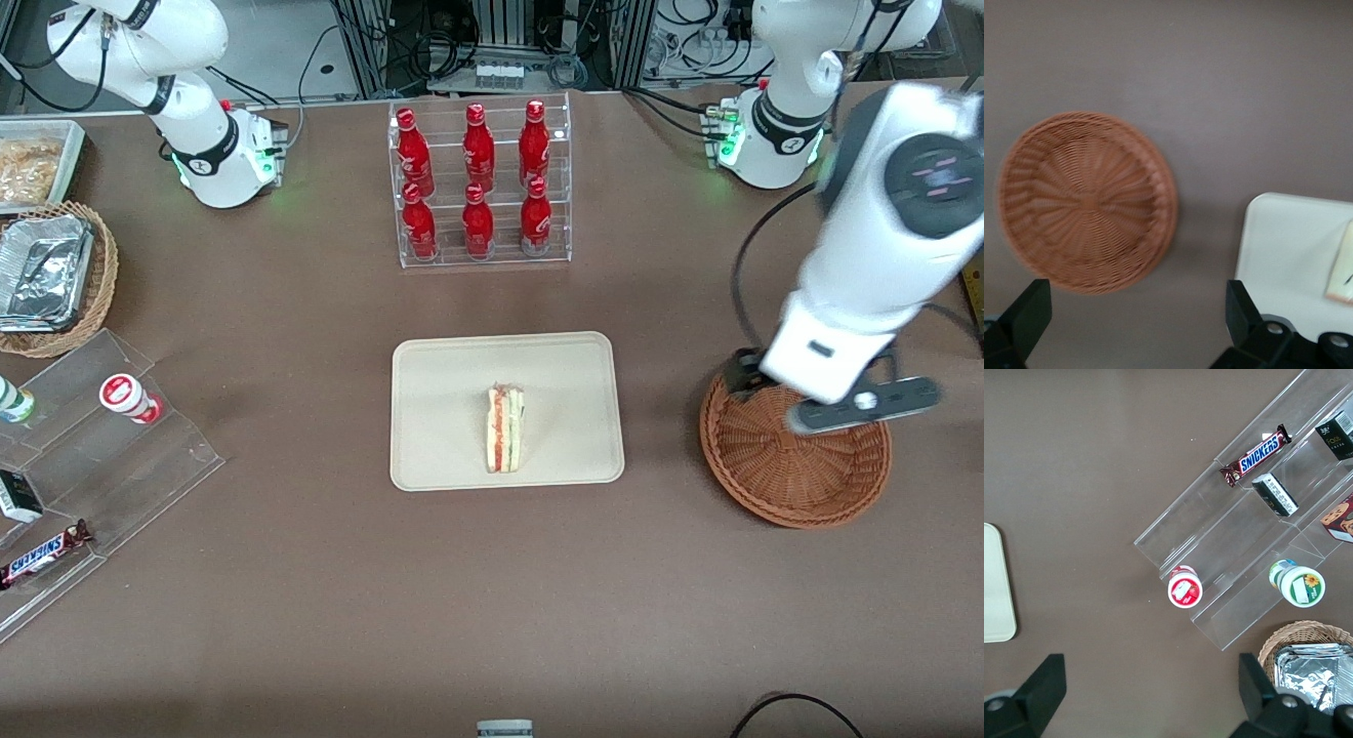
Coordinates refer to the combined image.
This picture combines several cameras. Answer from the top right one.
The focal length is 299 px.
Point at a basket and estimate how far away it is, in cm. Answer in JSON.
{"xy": [1088, 202], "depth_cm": 51.1}
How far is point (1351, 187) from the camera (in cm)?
48.3
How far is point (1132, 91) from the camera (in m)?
0.494
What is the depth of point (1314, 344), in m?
0.102
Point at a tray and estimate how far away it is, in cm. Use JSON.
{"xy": [1283, 254], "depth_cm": 50.3}
